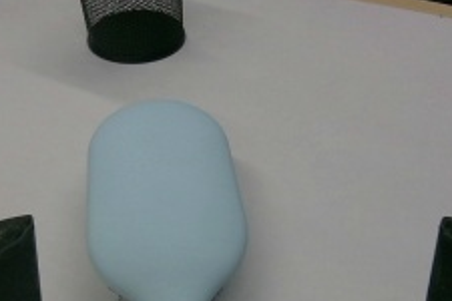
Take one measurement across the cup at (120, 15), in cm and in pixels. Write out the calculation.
Real size ≈ 7.4 cm
Edge pixels: (85, 15), (181, 15)
Size in the image = 181 - 85 = 96 px
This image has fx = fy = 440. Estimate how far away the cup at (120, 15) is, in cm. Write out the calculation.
Distance = focal length * real size / size in the image = 440 * 7.4 / 96 = 33.9 cm
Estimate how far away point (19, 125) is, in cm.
29.3
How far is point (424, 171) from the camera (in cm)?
26.3
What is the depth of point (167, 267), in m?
0.173
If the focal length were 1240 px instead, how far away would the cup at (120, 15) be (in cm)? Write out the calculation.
Distance = focal length * real size / size in the image = 1240 * 7.4 / 96 = 95.6 cm
